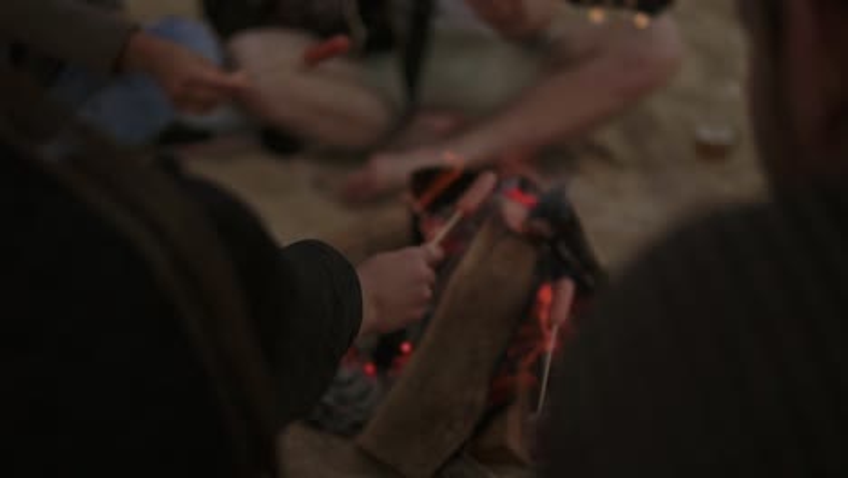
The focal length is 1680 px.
Please report the distance between the lens and the roasting stick at (557, 323). Answer in m. Format: JSON
Answer: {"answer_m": 2.75}
Of the two, pixel (250, 410) and pixel (452, 62), which one is farther back? Format: JSON
Answer: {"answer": "pixel (452, 62)"}
distance from camera to pixel (414, 219)? Answer in m. Format: JSON
Answer: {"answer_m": 2.94}
What is the distance between the camera and pixel (593, 172)? Answer in m. Format: JSON
Answer: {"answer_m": 3.66}
